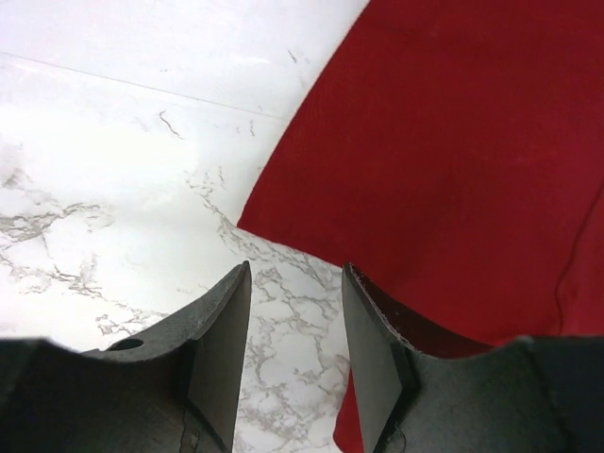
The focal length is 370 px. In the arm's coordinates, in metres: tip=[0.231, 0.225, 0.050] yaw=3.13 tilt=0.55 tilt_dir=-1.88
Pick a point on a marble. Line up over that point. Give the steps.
Marble: at (147, 110)
Spot straight below the gripper: (282, 242)
Error right in the image: about -0.057 m
Error up in the image: about 0.064 m
Image right, in the arm's axes = (cos(yaw), sin(yaw)) = (cos(3.13), sin(3.13)) = (-1.000, 0.012)
Image up, in the arm's axes = (-sin(yaw), cos(yaw)) = (-0.012, -1.000)
Move = error right * image right + error up * image up = -0.057 * (-1.000, 0.012) + 0.064 * (-0.012, -1.000) = (0.056, -0.065) m
Goal = tip + move = (0.231, 0.225) + (0.056, -0.065) = (0.287, 0.160) m
Distance to move = sqrt(0.056^2 + (-0.065)^2) = 0.086 m
Already lined up (within 0.02 m)? 0.086 >= 0.02, so no
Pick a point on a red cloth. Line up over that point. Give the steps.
Red cloth: at (437, 164)
Spot straight below the gripper: (282, 242)
Error right in the image: about 0.076 m
Error up in the image: about 0.038 m
Image right, in the arm's axes = (cos(yaw), sin(yaw)) = (cos(3.13), sin(3.13)) = (-1.000, 0.012)
Image up, in the arm's axes = (-sin(yaw), cos(yaw)) = (-0.012, -1.000)
Move = error right * image right + error up * image up = 0.076 * (-1.000, 0.012) + 0.038 * (-0.012, -1.000) = (-0.076, -0.037) m
Goal = tip + move = (0.231, 0.225) + (-0.076, -0.037) = (0.155, 0.188) m
Distance to move = sqrt((-0.076)^2 + (-0.037)^2) = 0.085 m
Already lined up (within 0.02 m)? 0.085 >= 0.02, so no
